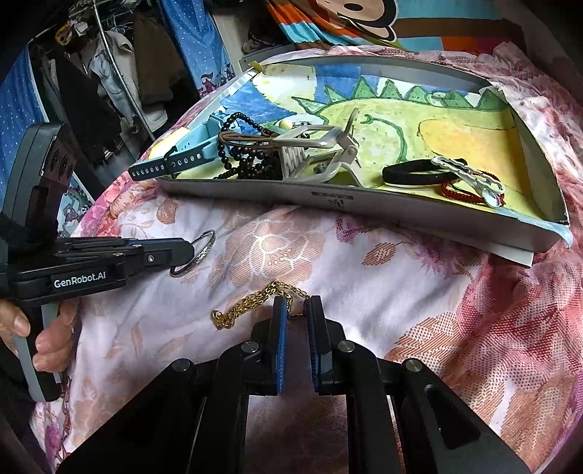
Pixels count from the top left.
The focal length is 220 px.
how far is it the spot at <121, 324> to the spot at <131, 334>
Report lengths in centimetres. Answer in JSON.
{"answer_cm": 1.9}
Estimate the camera's range to the spot at <290, 343>. Report lengths in centimetres. Answer in JSON.
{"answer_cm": 10.9}
I'd like the distance from the camera to the spot at <121, 324>. Report lengths in centimetres. Answer in JSON.
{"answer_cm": 12.9}
